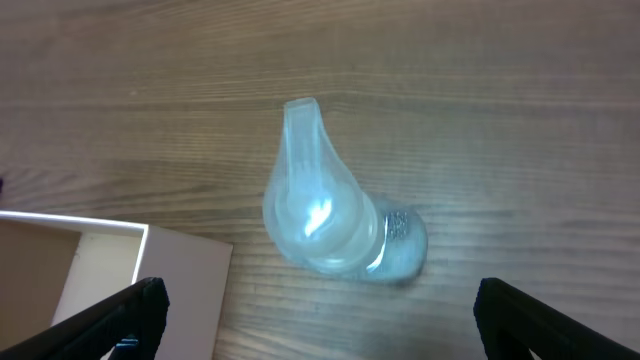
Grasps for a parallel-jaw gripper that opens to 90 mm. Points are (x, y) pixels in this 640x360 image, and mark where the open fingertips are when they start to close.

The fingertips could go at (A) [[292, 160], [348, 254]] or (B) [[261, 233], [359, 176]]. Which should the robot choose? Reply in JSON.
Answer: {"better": "B", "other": "slips"}

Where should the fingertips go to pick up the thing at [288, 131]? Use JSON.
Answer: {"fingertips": [[265, 218], [373, 186]]}

